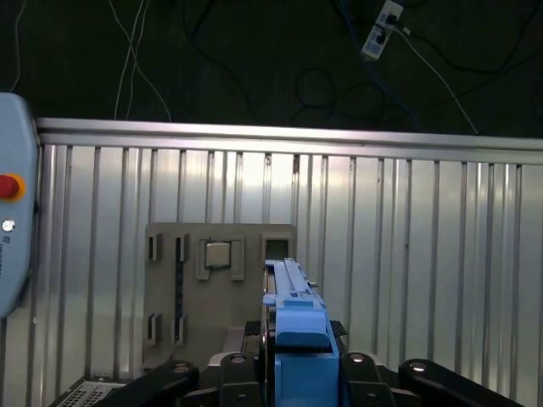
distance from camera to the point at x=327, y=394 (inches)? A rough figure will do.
4 inches

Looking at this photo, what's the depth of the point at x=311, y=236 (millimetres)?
474 millimetres

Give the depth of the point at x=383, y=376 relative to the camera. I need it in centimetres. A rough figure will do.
11 centimetres

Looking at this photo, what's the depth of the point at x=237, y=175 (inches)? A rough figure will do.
19 inches

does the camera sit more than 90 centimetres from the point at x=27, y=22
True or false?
True

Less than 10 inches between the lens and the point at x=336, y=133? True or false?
False

